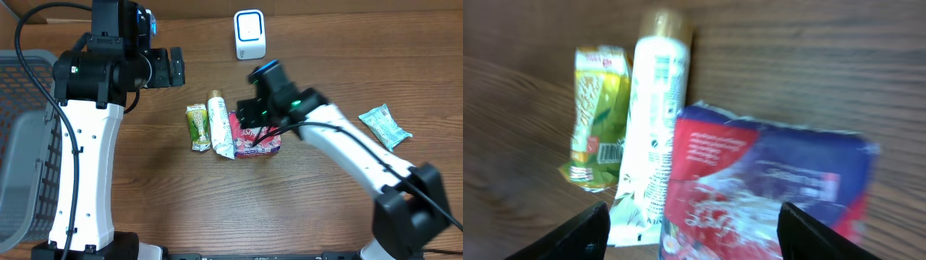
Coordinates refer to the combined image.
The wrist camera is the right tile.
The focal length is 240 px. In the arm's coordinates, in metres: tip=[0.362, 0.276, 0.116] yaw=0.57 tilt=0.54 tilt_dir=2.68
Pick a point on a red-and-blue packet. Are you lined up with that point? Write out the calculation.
Red-and-blue packet: at (767, 183)
Going straight down, the gripper lands at: (720, 184)
Gap right in the picture ≈ 0.029 m
Gap up in the picture ≈ 0.003 m
Picture right, in the arm's axes = (cos(yaw), sin(yaw)) = (cos(0.57), sin(0.57)) = (0.842, 0.540)
Picture up, in the arm's axes = (-sin(yaw), cos(yaw)) = (-0.540, 0.842)
Move = gap right × picture right + gap up × picture up = 0.029 × (0.842, 0.540) + 0.003 × (-0.540, 0.842) = (0.023, 0.018) m
Goal = tip + move = (0.362, 0.276) + (0.023, 0.018) = (0.385, 0.294) m
Distance to move = √(0.023² + 0.018²) = 0.029 m
Lined up (within 0.02 m)? 0.029 ≥ 0.02, so no
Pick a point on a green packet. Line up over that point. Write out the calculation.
Green packet: at (600, 123)
Going straight down, the gripper lands at: (720, 184)
Gap right in the picture ≈ -0.112 m
Gap up in the picture ≈ 0.042 m
Picture right, in the arm's axes = (cos(yaw), sin(yaw)) = (cos(0.57), sin(0.57)) = (0.842, 0.540)
Picture up, in the arm's axes = (-sin(yaw), cos(yaw)) = (-0.540, 0.842)
Move = gap right × picture right + gap up × picture up = -0.112 × (0.842, 0.540) + 0.042 × (-0.540, 0.842) = (-0.117, -0.025) m
Goal = tip + move = (0.362, 0.276) + (-0.117, -0.025) = (0.245, 0.251) m
Distance to move = √((-0.117)² + (-0.025)²) = 0.120 m
Lined up already (within 0.02 m)? 0.120 ≥ 0.02, so no
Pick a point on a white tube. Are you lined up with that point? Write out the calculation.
White tube: at (649, 137)
Going straight down, the gripper lands at: (720, 184)
Gap right in the picture ≈ -0.062 m
Gap up in the picture ≈ 0.030 m
Picture right, in the arm's axes = (cos(yaw), sin(yaw)) = (cos(0.57), sin(0.57)) = (0.842, 0.540)
Picture up, in the arm's axes = (-sin(yaw), cos(yaw)) = (-0.540, 0.842)
Move = gap right × picture right + gap up × picture up = -0.062 × (0.842, 0.540) + 0.030 × (-0.540, 0.842) = (-0.068, -0.008) m
Goal = tip + move = (0.362, 0.276) + (-0.068, -0.008) = (0.294, 0.268) m
Distance to move = √((-0.068)² + (-0.008)²) = 0.068 m
Lined up (within 0.02 m)? 0.068 ≥ 0.02, so no
